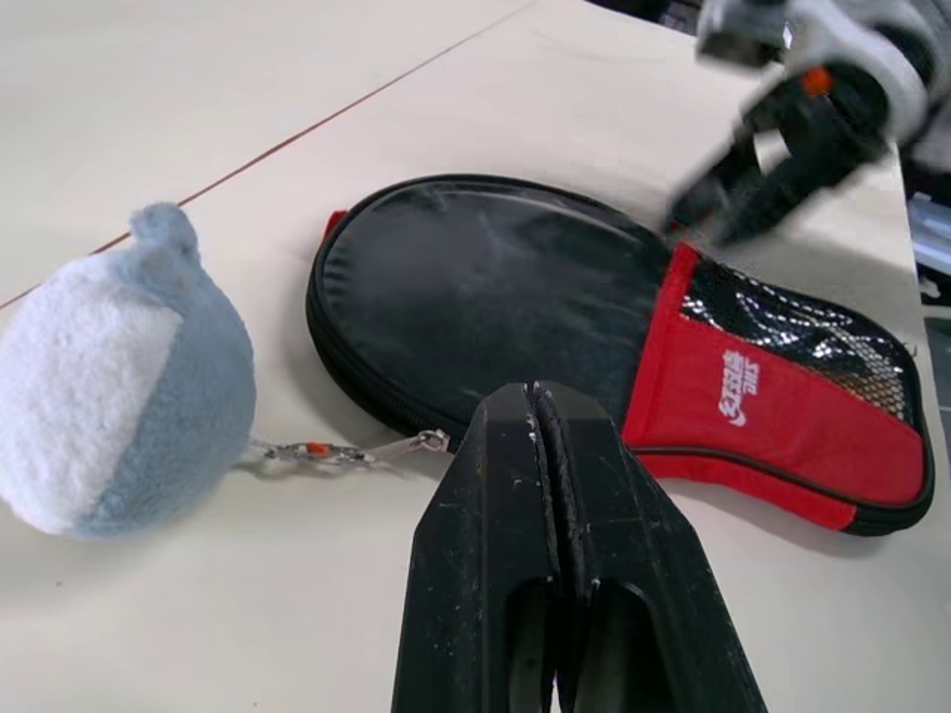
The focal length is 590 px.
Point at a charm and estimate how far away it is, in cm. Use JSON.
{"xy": [112, 395], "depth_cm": 13.3}
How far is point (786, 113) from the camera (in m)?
0.246
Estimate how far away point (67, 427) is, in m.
0.131
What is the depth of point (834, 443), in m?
0.229
